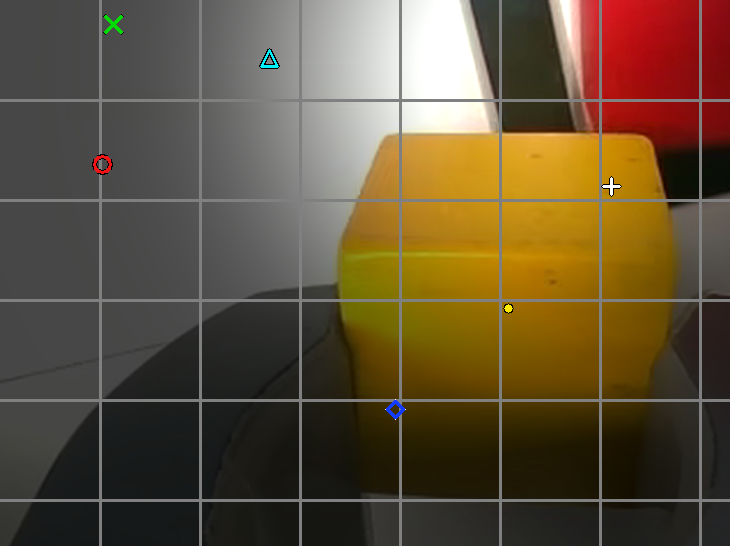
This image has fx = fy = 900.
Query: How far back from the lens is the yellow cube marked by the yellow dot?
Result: ~105 millimeters
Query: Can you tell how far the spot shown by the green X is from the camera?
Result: ~211 millimeters
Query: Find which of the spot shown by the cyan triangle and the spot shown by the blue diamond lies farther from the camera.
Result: The spot shown by the cyan triangle
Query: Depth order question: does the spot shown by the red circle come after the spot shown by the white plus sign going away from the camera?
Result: Yes
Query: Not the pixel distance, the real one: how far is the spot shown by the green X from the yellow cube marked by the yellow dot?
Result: ~143 millimeters
